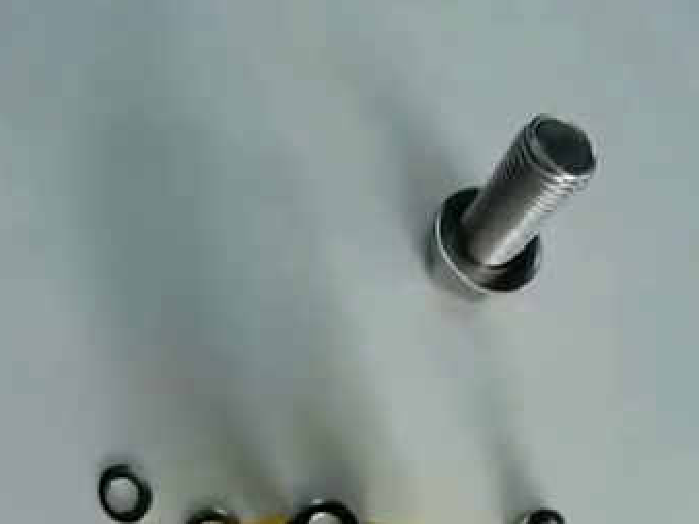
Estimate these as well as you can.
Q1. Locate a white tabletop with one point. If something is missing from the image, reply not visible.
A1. [147, 143]

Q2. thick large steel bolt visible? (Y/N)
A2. Y

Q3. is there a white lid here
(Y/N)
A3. N

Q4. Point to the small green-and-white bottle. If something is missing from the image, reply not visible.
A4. not visible

